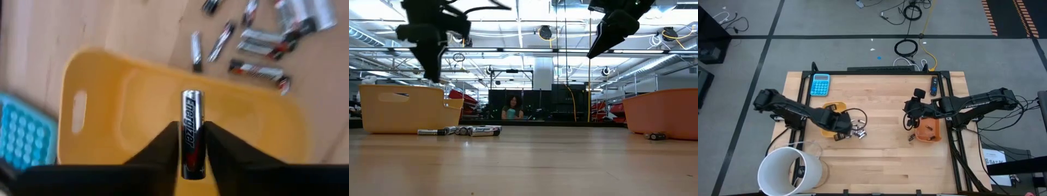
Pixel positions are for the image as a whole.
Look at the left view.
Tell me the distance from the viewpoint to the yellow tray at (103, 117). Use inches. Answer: 9 in
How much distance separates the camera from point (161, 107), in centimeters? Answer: 22 cm
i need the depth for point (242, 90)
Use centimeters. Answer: 19 cm
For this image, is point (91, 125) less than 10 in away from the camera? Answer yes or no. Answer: Yes
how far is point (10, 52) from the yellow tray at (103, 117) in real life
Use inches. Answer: 9 in
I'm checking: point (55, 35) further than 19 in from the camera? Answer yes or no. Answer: No
